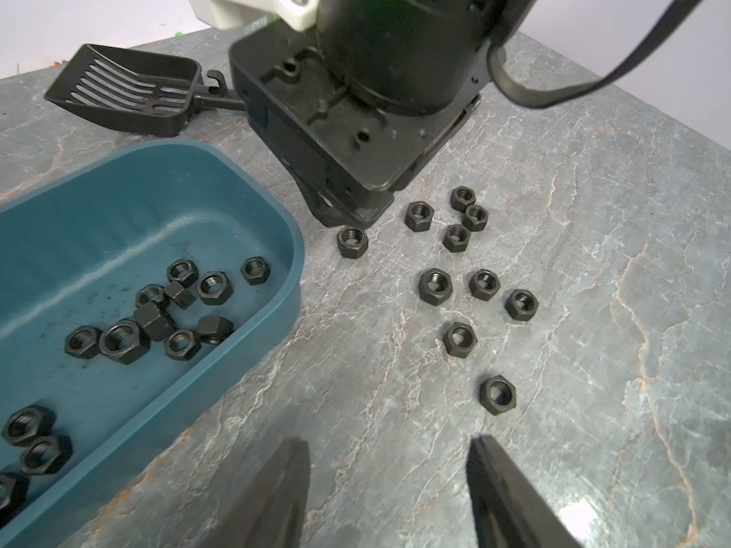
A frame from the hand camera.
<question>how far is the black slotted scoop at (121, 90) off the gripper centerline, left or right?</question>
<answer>Best guess: 11.0 in left.</answer>
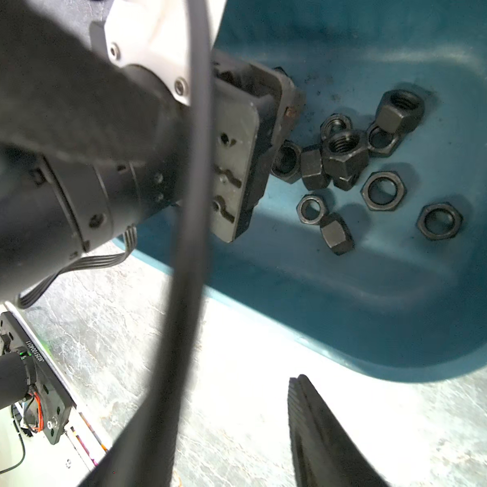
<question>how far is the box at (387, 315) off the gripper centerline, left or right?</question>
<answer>Best guess: 3.5 in right.</answer>
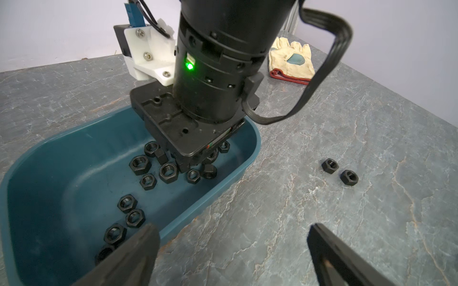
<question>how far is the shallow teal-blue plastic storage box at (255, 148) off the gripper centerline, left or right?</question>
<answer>Best guess: 1.2 in right.</answer>
